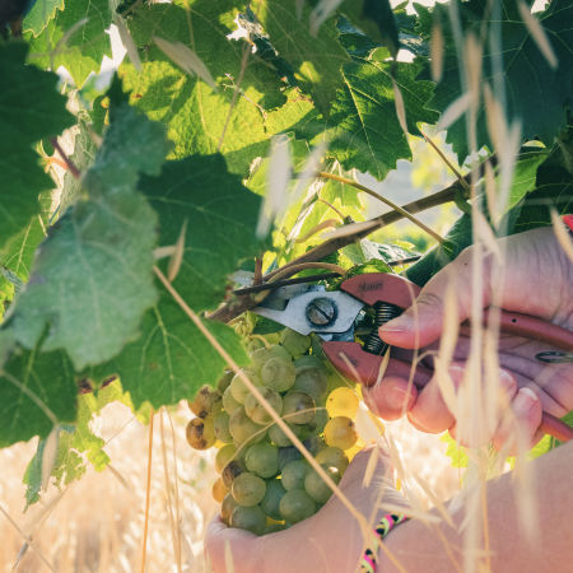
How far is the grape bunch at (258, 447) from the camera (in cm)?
43.4
